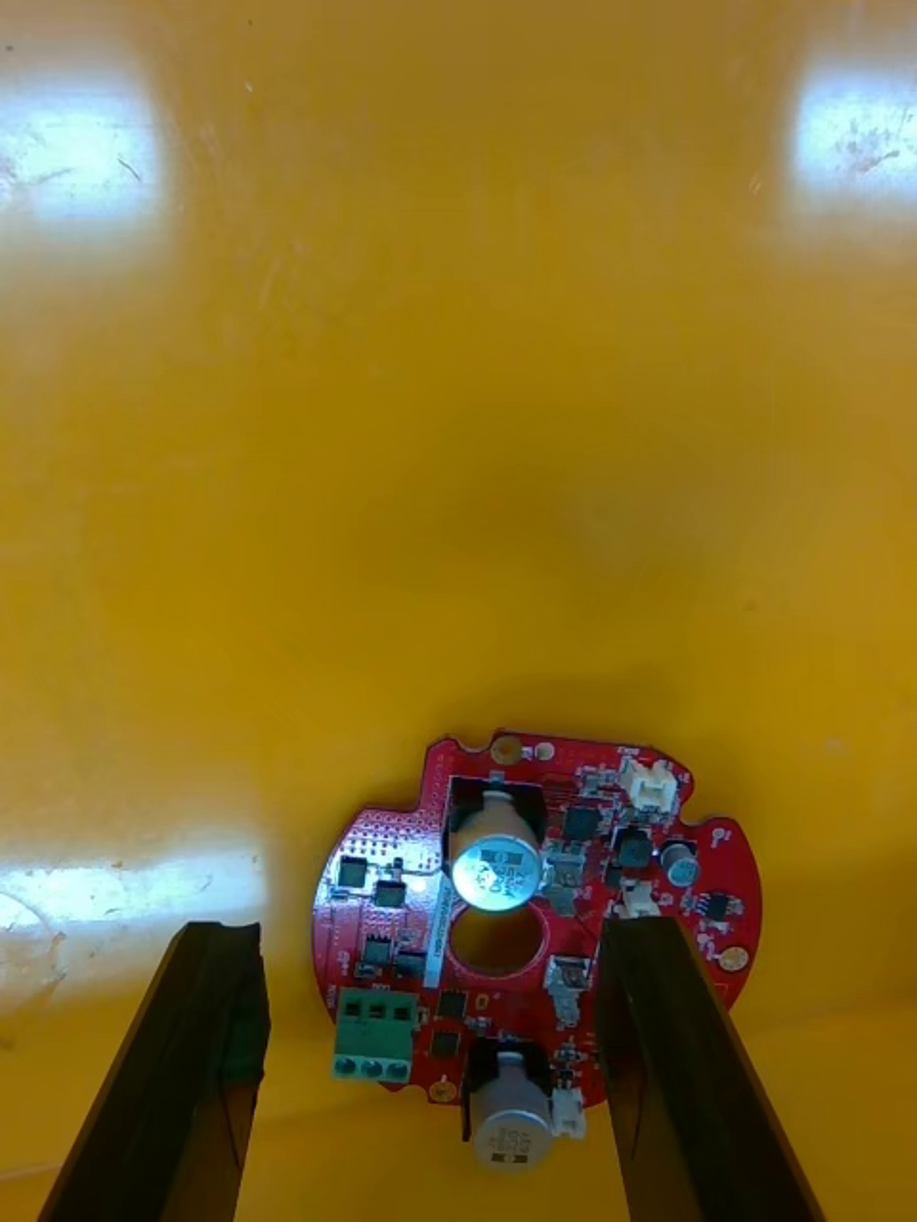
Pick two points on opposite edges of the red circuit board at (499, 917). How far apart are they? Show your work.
Actual span ≈ 9.1 cm
Endpoints: (314, 915), (759, 921)
Span in the image = sqrt((759 - 314)^2 + (921 - 915)^2) = 445 px
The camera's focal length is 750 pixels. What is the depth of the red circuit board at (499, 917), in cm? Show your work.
Distance from the camera = focal length * actual span / span in the image = 750 * 9.1 / 445 = 15.3 cm
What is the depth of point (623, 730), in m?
0.151
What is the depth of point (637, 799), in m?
0.136
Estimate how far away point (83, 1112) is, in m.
0.154
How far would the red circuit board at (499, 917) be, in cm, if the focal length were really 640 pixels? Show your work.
Distance from the camera = focal length * actual span / span in the image = 640 * 9.1 / 445 = 13.1 cm
